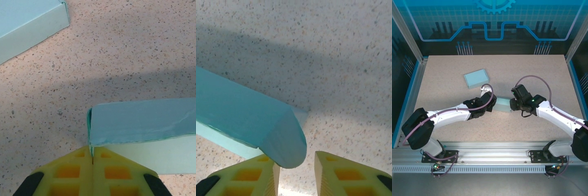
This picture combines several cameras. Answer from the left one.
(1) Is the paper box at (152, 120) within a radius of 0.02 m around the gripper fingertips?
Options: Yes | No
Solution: No
